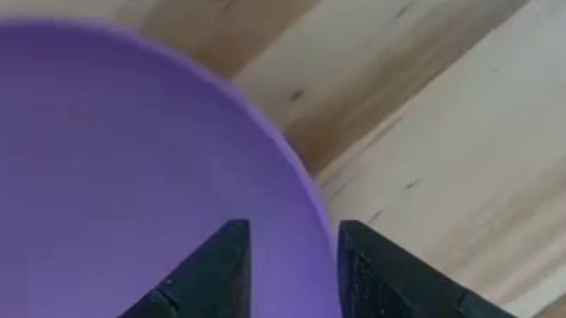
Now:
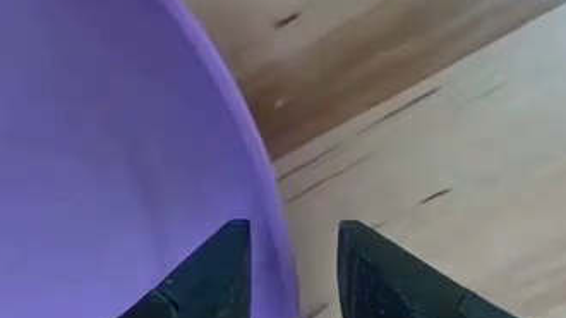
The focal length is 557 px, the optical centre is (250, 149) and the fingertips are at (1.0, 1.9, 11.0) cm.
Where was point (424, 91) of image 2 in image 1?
[405, 112]
